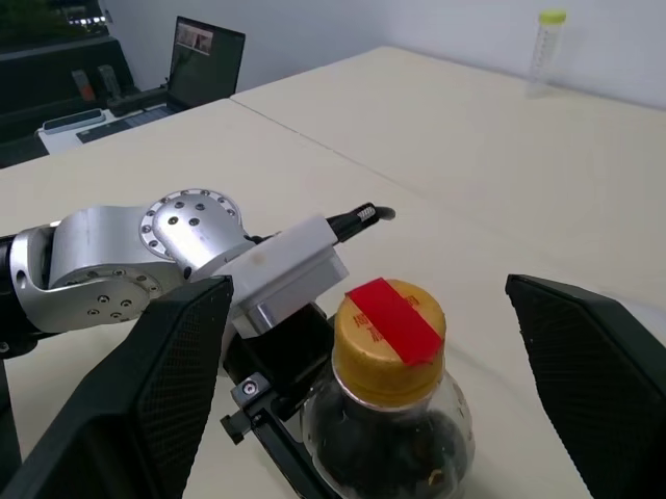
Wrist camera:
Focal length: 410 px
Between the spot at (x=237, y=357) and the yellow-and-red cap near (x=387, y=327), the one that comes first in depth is the yellow-and-red cap near (x=387, y=327).
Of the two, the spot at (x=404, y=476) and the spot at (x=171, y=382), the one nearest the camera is the spot at (x=171, y=382).
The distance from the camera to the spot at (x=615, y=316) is 7.1 cm.
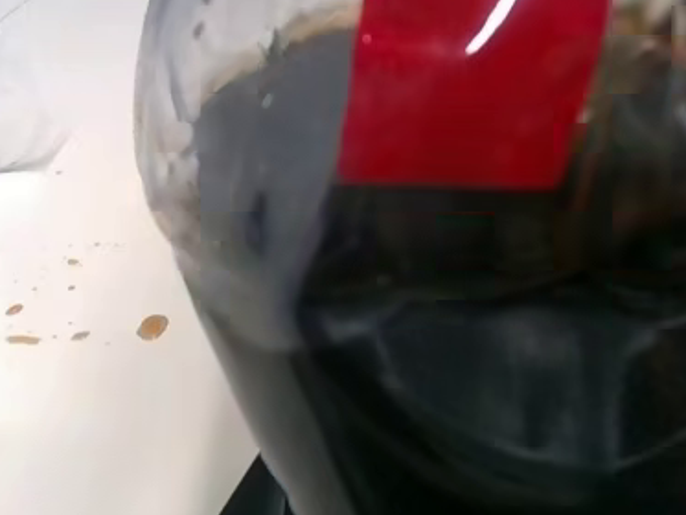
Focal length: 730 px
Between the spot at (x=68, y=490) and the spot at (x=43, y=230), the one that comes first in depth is the spot at (x=68, y=490).
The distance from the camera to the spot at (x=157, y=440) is 19.1 cm.
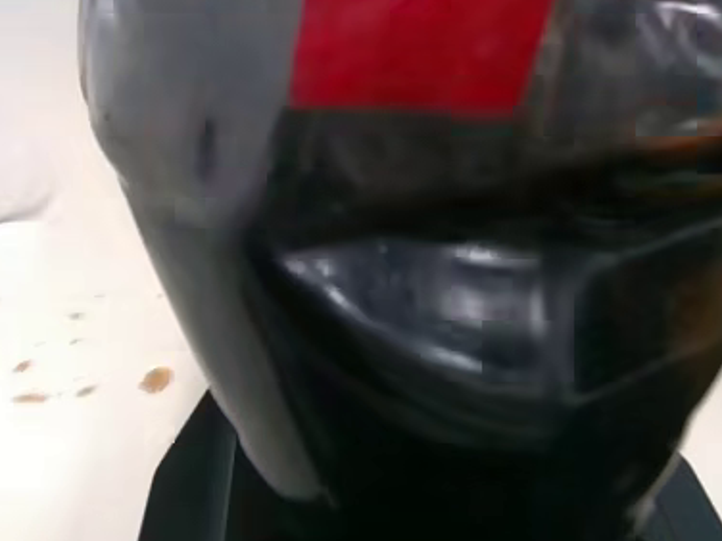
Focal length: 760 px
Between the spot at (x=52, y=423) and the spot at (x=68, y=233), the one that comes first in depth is the spot at (x=52, y=423).
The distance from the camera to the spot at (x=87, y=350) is 25.0 cm.
